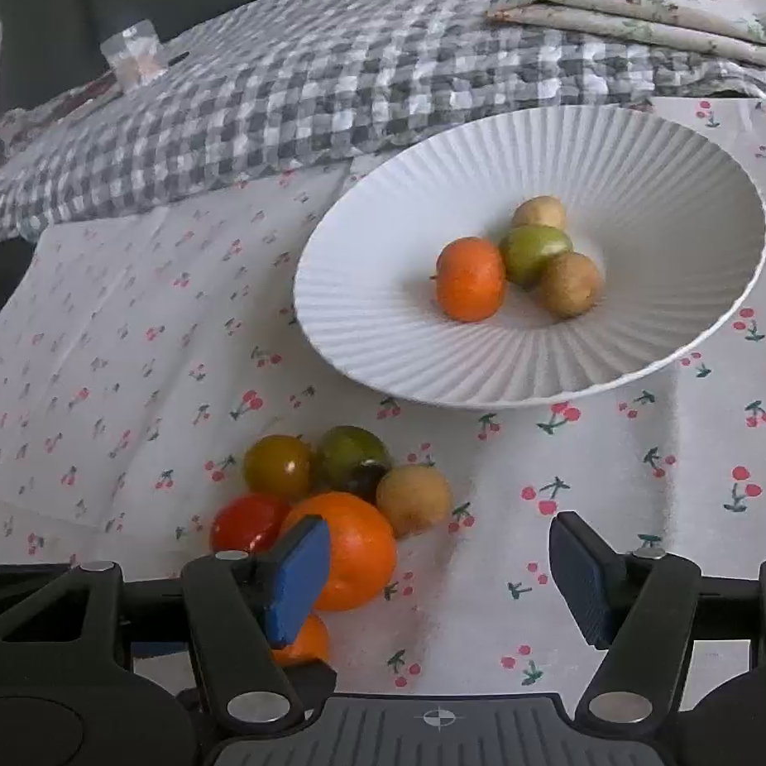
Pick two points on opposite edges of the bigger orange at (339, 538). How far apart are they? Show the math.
Real span ≈ 4.0 cm
Edges: (320, 494), (368, 601)
Span in the image = sqrt((368 - 320)^2 + (601 - 494)^2) = 117 px
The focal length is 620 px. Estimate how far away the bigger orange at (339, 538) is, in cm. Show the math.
Distance = focal length * real span / span in the image = 620 * 4.0 / 117 = 21.2 cm
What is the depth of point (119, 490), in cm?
28.0
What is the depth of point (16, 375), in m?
0.401
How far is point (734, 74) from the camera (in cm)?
31.5
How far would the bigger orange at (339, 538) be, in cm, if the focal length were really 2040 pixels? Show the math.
Distance = focal length * real span / span in the image = 2040 * 4.0 / 117 = 69.7 cm
